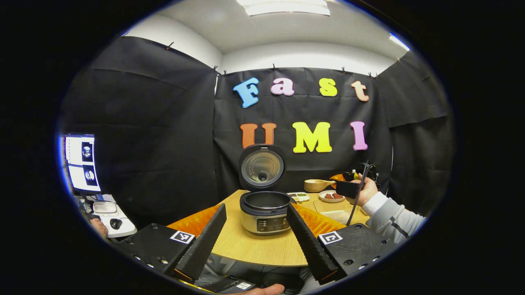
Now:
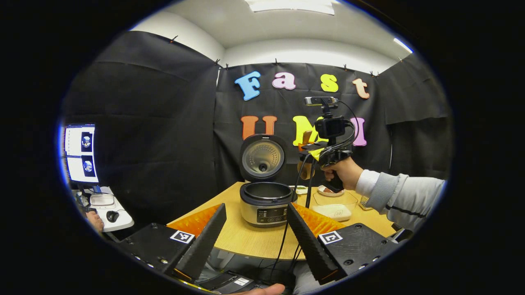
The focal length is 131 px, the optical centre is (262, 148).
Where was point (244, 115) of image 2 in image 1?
[243, 123]
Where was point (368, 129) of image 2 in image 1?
[369, 132]
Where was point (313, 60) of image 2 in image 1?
[311, 64]
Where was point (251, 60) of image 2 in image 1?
[249, 65]
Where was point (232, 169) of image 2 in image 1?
[232, 177]
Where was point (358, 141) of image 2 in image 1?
[359, 145]
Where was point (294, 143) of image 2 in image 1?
[294, 150]
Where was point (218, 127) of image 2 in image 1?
[218, 135]
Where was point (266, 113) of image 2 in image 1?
[266, 120]
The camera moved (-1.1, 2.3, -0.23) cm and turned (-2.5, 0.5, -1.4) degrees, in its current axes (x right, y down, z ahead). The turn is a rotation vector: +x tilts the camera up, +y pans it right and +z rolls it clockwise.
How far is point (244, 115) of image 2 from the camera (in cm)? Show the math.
Match in image 1: (243, 123)
Lens distortion: too large to triangulate
Depth ≈ 115.4 cm
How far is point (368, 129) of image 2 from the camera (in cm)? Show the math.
Match in image 1: (369, 132)
Lens distortion: too large to triangulate
Depth ≈ 92.0 cm
